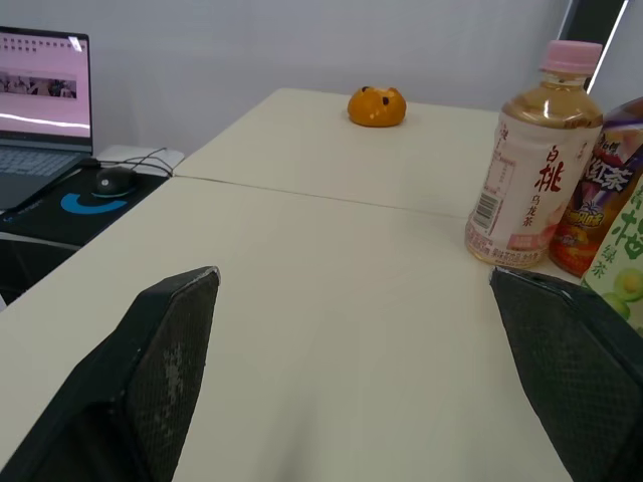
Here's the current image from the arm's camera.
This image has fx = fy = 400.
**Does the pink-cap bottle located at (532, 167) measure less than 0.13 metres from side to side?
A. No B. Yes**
B.

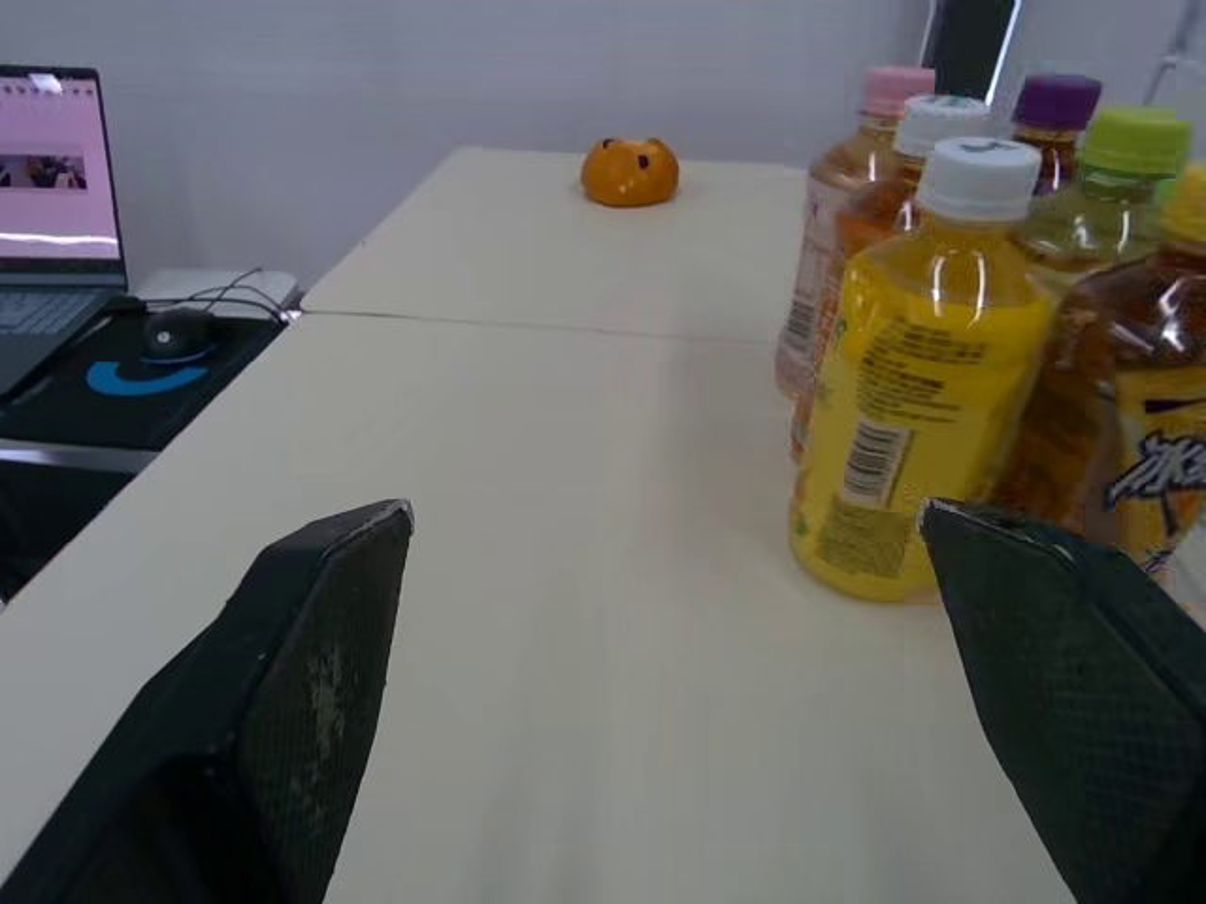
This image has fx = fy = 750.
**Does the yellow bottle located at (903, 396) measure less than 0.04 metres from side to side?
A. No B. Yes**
A.

